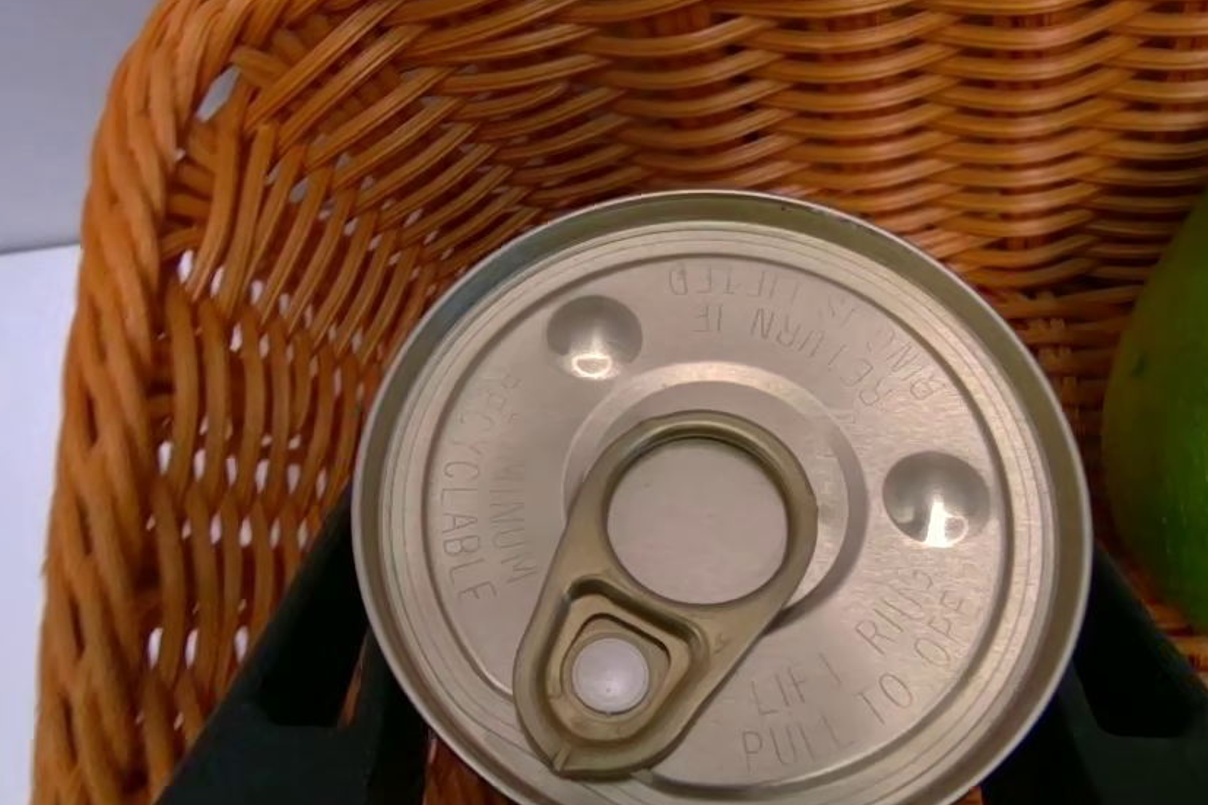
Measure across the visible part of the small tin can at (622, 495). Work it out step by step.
Real span ≈ 6.6 cm
Opposite edges: (373, 412), (1070, 645)
Span in the image = √((1070 − 373)² + (645 − 412)²) = 735 px
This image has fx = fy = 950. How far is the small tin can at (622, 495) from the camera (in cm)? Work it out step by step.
Depth = focal length × real span ÷ span in the image = 950 × 6.6 ÷ 735 = 8.5 cm
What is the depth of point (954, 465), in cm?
8.6
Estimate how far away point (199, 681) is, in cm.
12.6
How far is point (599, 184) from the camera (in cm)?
16.2
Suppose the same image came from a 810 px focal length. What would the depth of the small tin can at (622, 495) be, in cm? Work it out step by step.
Depth = focal length × real span ÷ span in the image = 810 × 6.6 ÷ 735 = 7.3 cm
